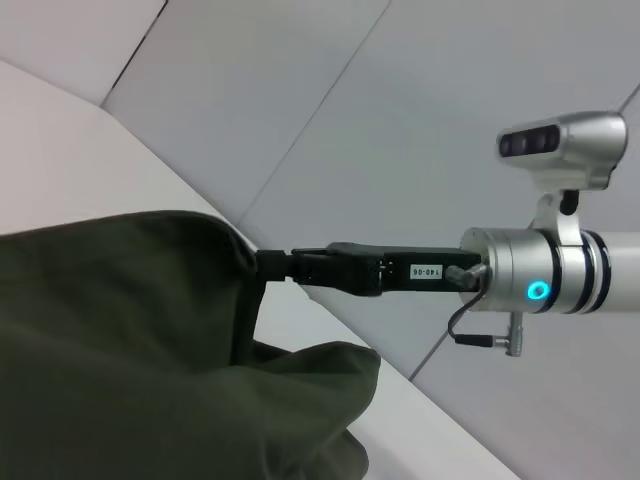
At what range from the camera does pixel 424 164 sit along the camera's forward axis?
0.907 m

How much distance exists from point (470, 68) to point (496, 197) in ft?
0.650

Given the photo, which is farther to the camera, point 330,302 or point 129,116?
point 129,116

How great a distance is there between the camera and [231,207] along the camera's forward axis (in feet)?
3.416

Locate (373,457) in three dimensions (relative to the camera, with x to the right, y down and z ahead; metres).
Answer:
(0.053, 0.190, 0.545)

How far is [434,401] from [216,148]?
1.826 feet

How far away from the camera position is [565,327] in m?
0.799

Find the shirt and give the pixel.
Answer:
(120, 340)

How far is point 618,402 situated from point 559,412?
0.233ft

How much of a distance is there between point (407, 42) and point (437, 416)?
21.91 inches

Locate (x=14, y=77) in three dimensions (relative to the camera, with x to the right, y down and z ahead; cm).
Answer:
(-45.9, -25.7, 94.5)

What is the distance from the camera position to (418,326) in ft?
2.884

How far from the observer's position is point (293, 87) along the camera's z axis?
1.019 m

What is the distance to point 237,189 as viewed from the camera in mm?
1040

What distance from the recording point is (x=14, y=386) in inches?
12.03

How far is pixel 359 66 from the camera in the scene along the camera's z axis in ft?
3.198

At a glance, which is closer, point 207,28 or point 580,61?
point 580,61

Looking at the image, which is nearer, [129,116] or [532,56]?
[532,56]
